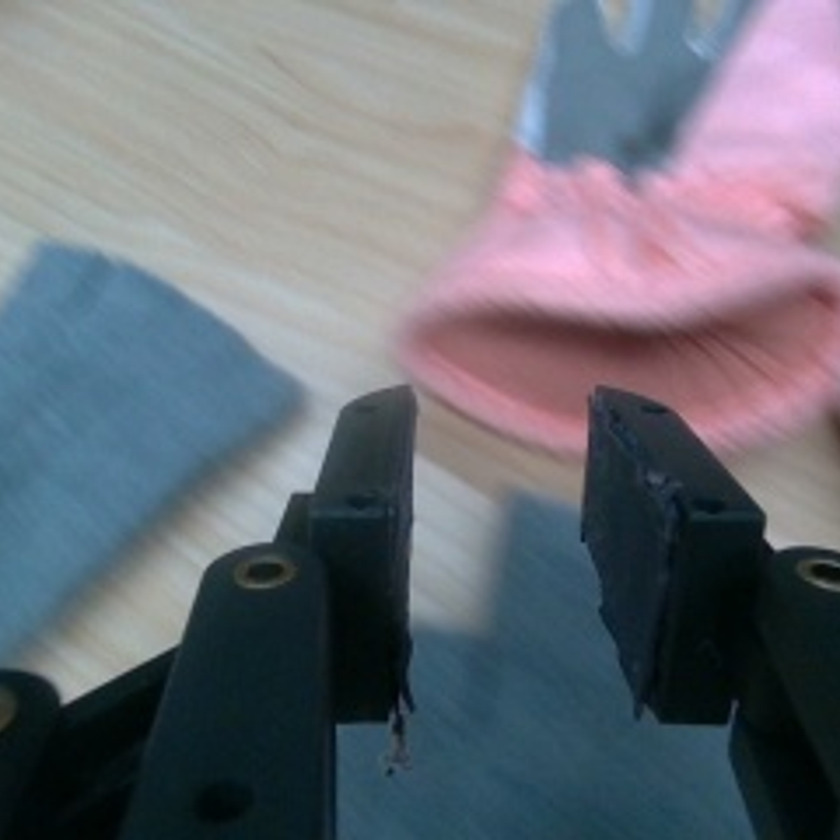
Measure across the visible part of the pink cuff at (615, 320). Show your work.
Actual span ≈ 8.8 cm
Endpoints: (459, 252), (821, 411)
Span in pixels = sqrt((821 - 459)^2 + (411 - 252)^2) = 395 px
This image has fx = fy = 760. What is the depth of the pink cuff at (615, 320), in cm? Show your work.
Depth = focal length * actual span / span in pixels = 760 * 8.8 / 395 = 16.9 cm
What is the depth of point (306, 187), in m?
0.247
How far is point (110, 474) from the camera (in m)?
0.175
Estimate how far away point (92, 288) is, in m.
0.202
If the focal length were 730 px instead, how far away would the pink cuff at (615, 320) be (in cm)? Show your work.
Depth = focal length * actual span / span in pixels = 730 * 8.8 / 395 = 16.3 cm
